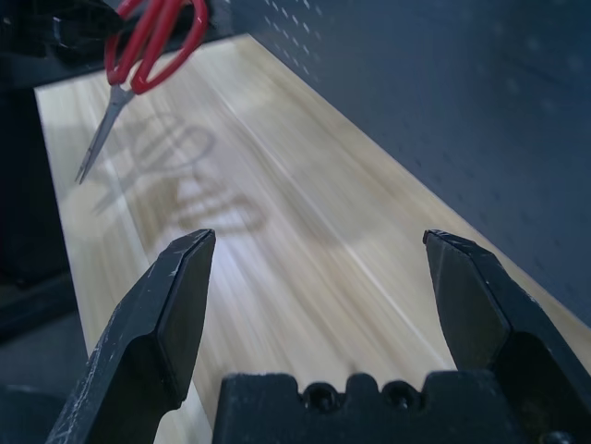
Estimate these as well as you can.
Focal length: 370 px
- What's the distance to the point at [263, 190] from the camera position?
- 327 mm.
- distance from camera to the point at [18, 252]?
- 859 mm.
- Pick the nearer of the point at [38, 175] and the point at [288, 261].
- The point at [288, 261].
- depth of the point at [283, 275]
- 266 mm.
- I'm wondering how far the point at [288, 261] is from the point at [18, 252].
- 867 mm.
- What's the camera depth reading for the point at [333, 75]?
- 385 mm.
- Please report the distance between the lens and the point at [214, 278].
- 265 mm.
